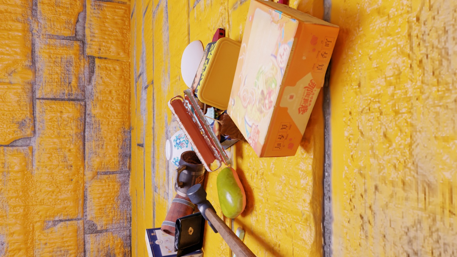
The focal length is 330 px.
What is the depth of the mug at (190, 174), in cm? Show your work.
Edge pixels: (193, 150), (185, 197)
Physical span: about 13.0 cm
Span in the image = sqrt((193 - 185)^2 + (197 - 150)^2) = 48 px
Distance from the camera = focal length * physical span / span in the image = 330 * 13.0 / 48 = 89.4 cm
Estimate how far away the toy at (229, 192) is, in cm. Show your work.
Edge pixels: (225, 167), (236, 217)
Physical span: about 10.8 cm
Span in the image = sqrt((236 - 225)^2 + (217 - 167)^2) = 51 px
Distance from the camera = focal length * physical span / span in the image = 330 * 10.8 / 51 = 69.9 cm
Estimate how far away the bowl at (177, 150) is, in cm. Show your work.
Edge pixels: (187, 137), (167, 159)
Physical span: about 9.5 cm
Span in the image = sqrt((187 - 167)^2 + (159 - 137)^2) = 30 px
Distance from the camera = focal length * physical span / span in the image = 330 * 9.5 / 30 = 104.5 cm
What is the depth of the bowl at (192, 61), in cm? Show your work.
Edge pixels: (199, 40), (183, 81)
Physical span: about 13.2 cm
Span in the image = sqrt((199 - 183)^2 + (81 - 40)^2) = 44 px
Distance from the camera = focal length * physical span / span in the image = 330 * 13.2 / 44 = 99.0 cm
